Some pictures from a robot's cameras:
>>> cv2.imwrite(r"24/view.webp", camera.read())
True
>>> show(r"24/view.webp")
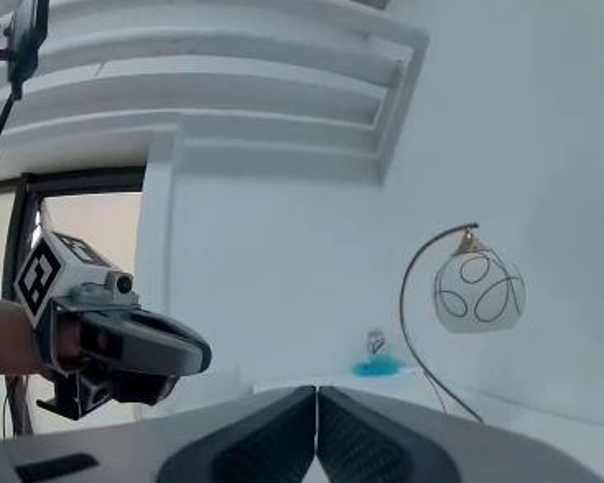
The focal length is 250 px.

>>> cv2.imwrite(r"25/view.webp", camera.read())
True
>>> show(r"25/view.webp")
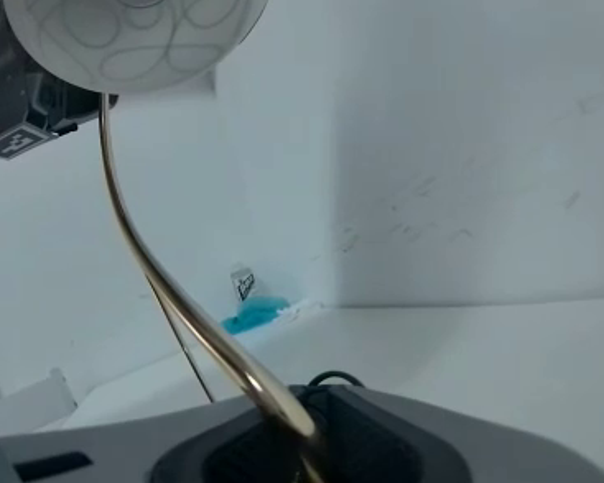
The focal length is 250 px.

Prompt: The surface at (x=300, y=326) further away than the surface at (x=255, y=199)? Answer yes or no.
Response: no

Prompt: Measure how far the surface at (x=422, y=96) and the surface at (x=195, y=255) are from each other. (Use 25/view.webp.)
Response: 0.648m

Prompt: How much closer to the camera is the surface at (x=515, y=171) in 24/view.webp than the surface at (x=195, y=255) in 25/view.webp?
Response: 0.203m

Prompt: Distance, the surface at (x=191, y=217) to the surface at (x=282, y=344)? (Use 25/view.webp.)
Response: 0.475m

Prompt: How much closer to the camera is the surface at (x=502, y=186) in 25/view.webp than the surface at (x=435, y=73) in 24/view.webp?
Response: 0.510m

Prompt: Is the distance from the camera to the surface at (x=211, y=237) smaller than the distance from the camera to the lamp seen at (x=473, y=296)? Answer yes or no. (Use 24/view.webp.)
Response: no

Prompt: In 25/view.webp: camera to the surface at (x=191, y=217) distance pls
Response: 0.698m

